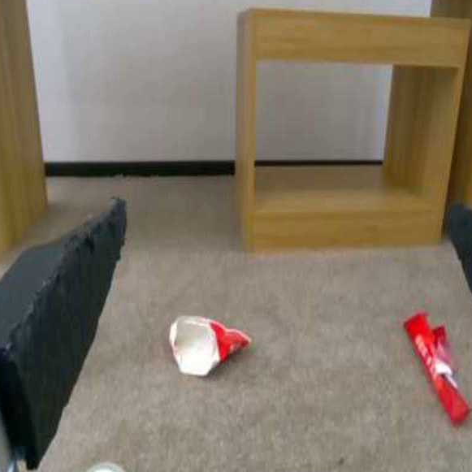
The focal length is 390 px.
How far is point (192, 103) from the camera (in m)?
1.594
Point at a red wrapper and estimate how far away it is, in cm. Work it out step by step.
Pixel: (439, 376)
Endpoints: (417, 313), (467, 417)
Size in the image = sqrt((467 - 417)^2 + (417 - 313)^2) = 115 px
Real size: about 20.5 cm
Distance = focal length * real size / size in the image = 390 * 20.5 / 115 = 69.5 cm
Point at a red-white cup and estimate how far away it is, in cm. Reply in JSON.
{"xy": [205, 343], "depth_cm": 70.4}
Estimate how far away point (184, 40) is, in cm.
154.0
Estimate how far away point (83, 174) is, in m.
1.585
